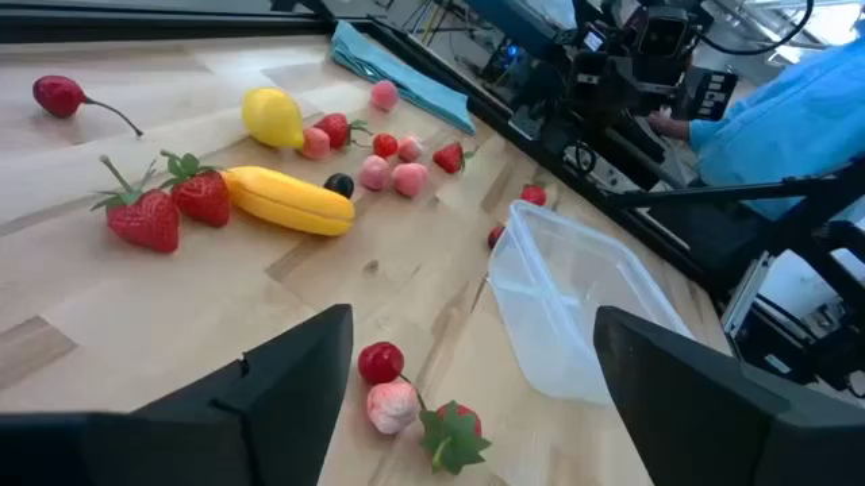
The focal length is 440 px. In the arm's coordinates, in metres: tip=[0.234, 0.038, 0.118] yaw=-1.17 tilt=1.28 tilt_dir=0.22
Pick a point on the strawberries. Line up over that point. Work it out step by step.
Strawberries: at (168, 207)
Going straight down, the gripper lands: below the picture
Gap right in the picture ≈ -0.121 m
Gap up in the picture ≈ 0.156 m
Picture right, in the arm's axes = (cos(yaw), sin(yaw)) = (cos(-1.17), sin(-1.17)) = (0.390, -0.921)
Picture up, in the arm's axes = (-sin(yaw), cos(yaw)) = (0.921, 0.390)
Move = gap right · picture right + gap up · picture up = -0.121 · (0.390, -0.921) + 0.156 · (0.921, 0.390) = (0.096, 0.172) m
Goal = tip + move = (0.234, 0.038) + (0.096, 0.172) = (0.330, 0.210) m
Distance to move = √(0.096² + 0.172²) = 0.197 m
Lined up to begin with (within 0.02 m)? 0.197 ≥ 0.02, so no
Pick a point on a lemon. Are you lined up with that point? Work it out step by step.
Lemon: at (272, 115)
Going straight down, the gripper lands: below the picture
Gap right in the picture ≈ -0.101 m
Gap up in the picture ≈ 0.318 m
Picture right, in the arm's axes = (cos(yaw), sin(yaw)) = (cos(-1.17), sin(-1.17)) = (0.390, -0.921)
Picture up, in the arm's axes = (-sin(yaw), cos(yaw)) = (0.921, 0.390)
Move = gap right · picture right + gap up · picture up = -0.101 · (0.390, -0.921) + 0.318 · (0.921, 0.390) = (0.253, 0.217) m
Goal = tip + move = (0.234, 0.038) + (0.253, 0.217) = (0.487, 0.255) m
Distance to move = √(0.253² + 0.217²) = 0.333 m
Lined up (within 0.02 m)? 0.333 ≥ 0.02, so no
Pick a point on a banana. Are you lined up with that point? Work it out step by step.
Banana: at (288, 200)
Going straight down, the gripper lands: below the picture
Gap right in the picture ≈ -0.057 m
Gap up in the picture ≈ 0.207 m
Picture right, in the arm's axes = (cos(yaw), sin(yaw)) = (cos(-1.17), sin(-1.17)) = (0.390, -0.921)
Picture up, in the arm's axes = (-sin(yaw), cos(yaw)) = (0.921, 0.390)
Move = gap right · picture right + gap up · picture up = -0.057 · (0.390, -0.921) + 0.207 · (0.921, 0.390) = (0.168, 0.133) m
Goal = tip + move = (0.234, 0.038) + (0.168, 0.133) = (0.402, 0.171) m
Distance to move = √(0.168² + 0.133²) = 0.214 m
Lined up (within 0.02 m)? 0.214 ≥ 0.02, so no
